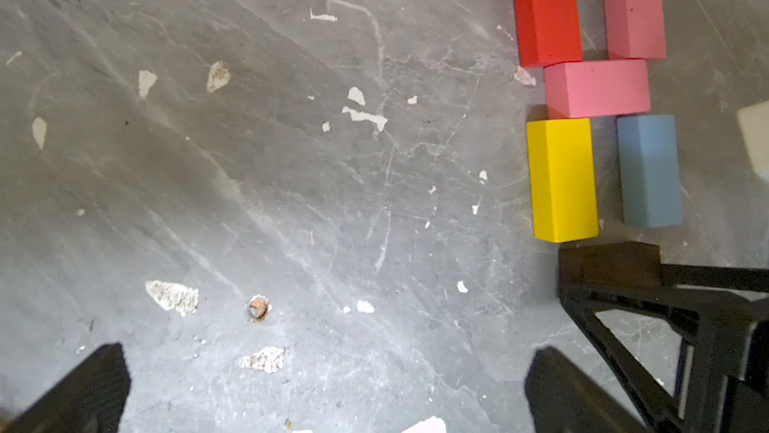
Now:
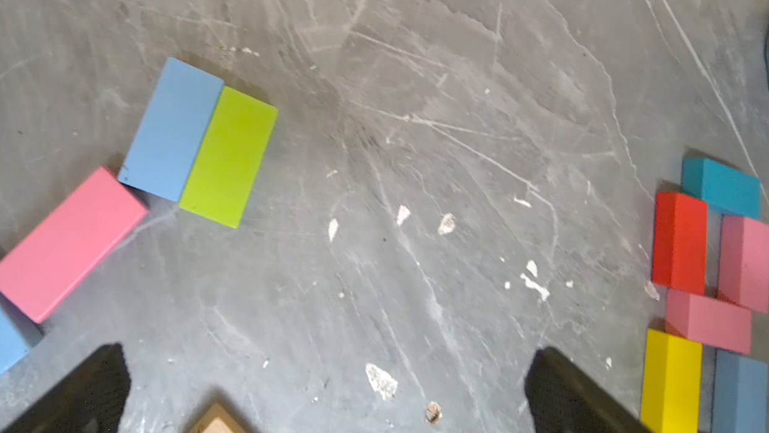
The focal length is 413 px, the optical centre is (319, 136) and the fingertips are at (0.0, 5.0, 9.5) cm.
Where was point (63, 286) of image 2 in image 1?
out of view
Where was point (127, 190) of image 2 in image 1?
out of view
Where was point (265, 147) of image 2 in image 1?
out of view
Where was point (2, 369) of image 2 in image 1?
out of view
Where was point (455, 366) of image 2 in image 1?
[275, 245]
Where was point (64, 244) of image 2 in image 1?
out of view
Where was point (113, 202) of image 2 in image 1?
out of view
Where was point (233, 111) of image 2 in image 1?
out of view
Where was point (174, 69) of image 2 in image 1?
out of view
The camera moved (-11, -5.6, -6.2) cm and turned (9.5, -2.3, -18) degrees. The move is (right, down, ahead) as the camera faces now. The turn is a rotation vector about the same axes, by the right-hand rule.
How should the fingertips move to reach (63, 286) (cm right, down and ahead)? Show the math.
Same point in image 1: out of view, so can't triangulate
Estimated depth ≈ 17.9 cm
Right of the camera ≈ -11.1 cm
Down from the camera ≈ 6.1 cm
Offset = (right, down, depth) − fingertips = (-11.1, 6.1, 17.9) − (0.0, 5.0, 9.5) = (-11.1, 1.1, 8.4) cm
Would the fingertips close on that exact spot? no
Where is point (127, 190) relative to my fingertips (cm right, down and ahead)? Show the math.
Same point in image 1: out of view, so can't triangulate
Estimated depth ≈ 19.1 cm
Right of the camera ≈ -8.9 cm
Down from the camera ≈ 2.3 cm
Offset = (right, down, depth) − fingertips = (-8.9, 2.3, 19.1) − (0.0, 5.0, 9.5) = (-8.9, -2.7, 9.6) cm
Would the fingertips close on that exact spot? no
